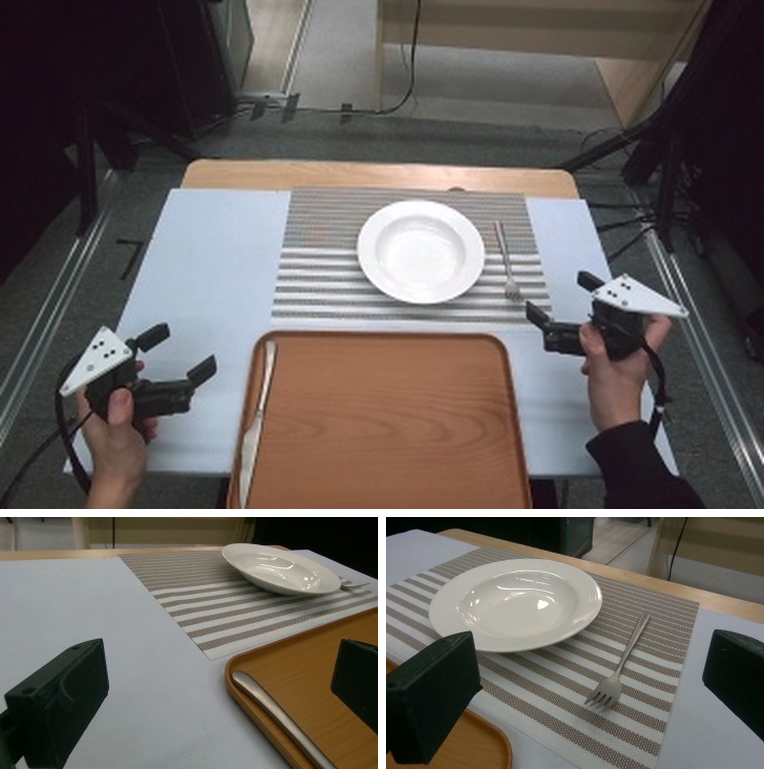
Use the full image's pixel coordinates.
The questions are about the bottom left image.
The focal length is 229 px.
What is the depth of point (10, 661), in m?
0.192
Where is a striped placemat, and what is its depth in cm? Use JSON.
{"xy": [220, 606], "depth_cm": 32.4}
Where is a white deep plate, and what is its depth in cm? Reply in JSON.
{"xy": [279, 567], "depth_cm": 46.9}
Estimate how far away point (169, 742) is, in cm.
16.0
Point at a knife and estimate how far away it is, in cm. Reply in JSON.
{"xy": [277, 719], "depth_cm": 18.0}
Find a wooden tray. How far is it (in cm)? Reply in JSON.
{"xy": [309, 669], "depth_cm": 24.2}
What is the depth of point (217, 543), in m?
1.871
